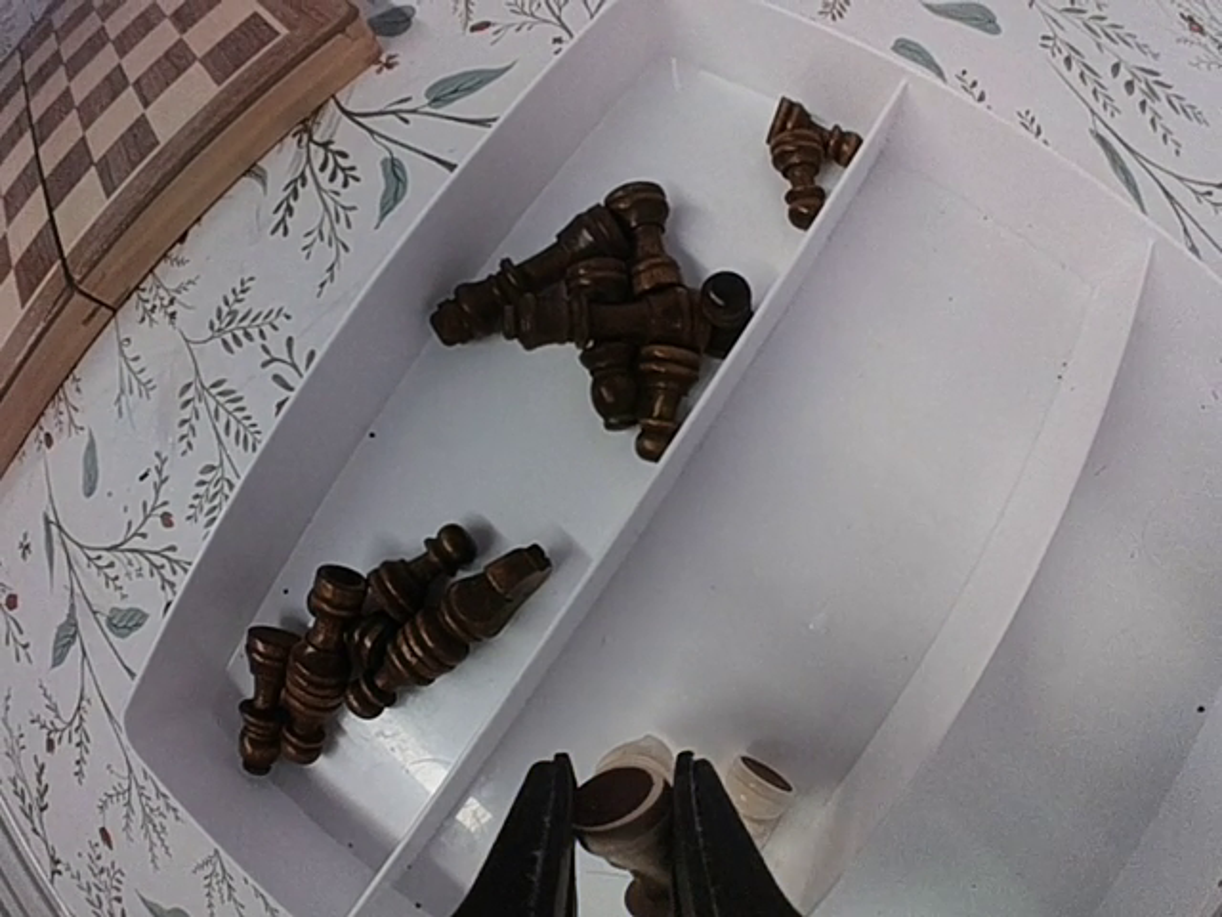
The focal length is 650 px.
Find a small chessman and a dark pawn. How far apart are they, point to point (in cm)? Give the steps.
Small chessman: at (388, 631), depth ≈ 14.9 cm
Dark pawn: at (401, 583), depth ≈ 15.0 cm
Gap in the image plane ≈ 1.2 cm
Depth gap = 15.0 - 14.9 = 0.1 cm
Straight-line distance = √(gap in the image plane² + depth gap²) = √(1.2² + 0.1²) = 1.2 cm
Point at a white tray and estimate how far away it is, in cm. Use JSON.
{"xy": [812, 606], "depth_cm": 15.0}
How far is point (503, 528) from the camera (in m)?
0.162
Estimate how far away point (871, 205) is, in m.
0.166
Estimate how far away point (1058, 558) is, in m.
0.142
